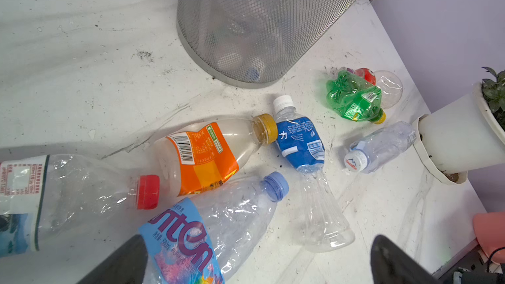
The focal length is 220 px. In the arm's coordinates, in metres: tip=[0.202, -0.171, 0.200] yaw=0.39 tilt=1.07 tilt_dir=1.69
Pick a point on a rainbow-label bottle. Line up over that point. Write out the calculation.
Rainbow-label bottle: pixel (190, 253)
Where the gripper would land: (196, 258)
Gap right in the image: about -0.005 m
Gap up in the image: about 0.003 m
Image right, in the arm's axes = (cos(yaw), sin(yaw)) = (cos(0.39), sin(0.39)) = (0.925, 0.380)
Image up, in the arm's axes = (-sin(yaw), cos(yaw)) = (-0.380, 0.925)
Move = gap right * image right + gap up * image up = -0.005 * (0.925, 0.380) + 0.003 * (-0.380, 0.925) = (-0.006, 0.001) m
Goal = tip + move = (0.202, -0.171) + (-0.006, 0.001) = (0.196, -0.170) m
Length of the move = sqrt((-0.006)^2 + 0.001^2) = 0.006 m
Already lined up (within 0.02 m)? 0.006 < 0.02, so yes
